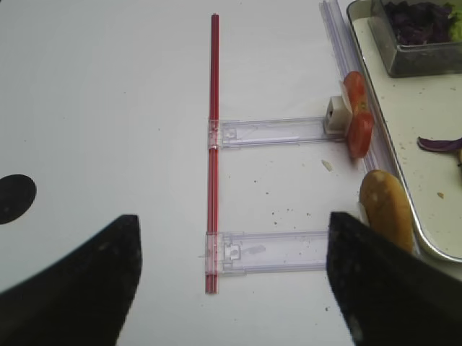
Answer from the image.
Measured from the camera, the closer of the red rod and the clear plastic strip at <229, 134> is the red rod.
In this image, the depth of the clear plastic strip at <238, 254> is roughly thirty-three centimetres.
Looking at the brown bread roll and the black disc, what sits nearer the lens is the brown bread roll.
